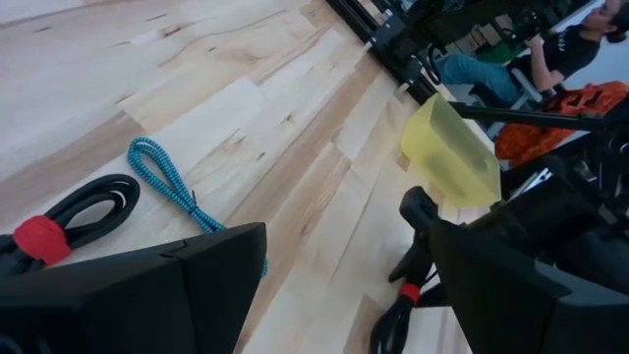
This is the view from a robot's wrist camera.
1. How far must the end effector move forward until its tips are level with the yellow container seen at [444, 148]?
~38.9 centimeters
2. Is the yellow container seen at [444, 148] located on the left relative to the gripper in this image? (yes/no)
no
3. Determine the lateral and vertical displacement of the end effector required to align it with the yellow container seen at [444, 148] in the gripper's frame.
18.8 centimeters to the right, 6.9 centimeters down
